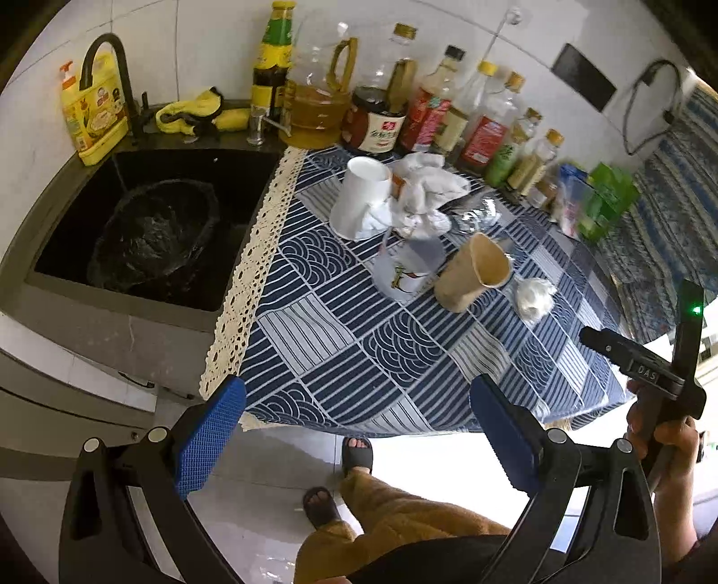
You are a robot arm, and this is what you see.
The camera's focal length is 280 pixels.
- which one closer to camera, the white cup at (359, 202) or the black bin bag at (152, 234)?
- Looks like the white cup.
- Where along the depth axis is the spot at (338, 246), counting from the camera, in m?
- About 0.348 meters.
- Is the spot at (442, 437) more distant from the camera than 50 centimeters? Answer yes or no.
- yes
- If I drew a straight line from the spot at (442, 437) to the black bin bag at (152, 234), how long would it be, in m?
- Somewhere around 1.319 meters.
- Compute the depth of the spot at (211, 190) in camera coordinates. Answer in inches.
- Estimated at 15.6 inches.
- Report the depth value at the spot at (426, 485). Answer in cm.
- Depth: 101.6 centimeters.
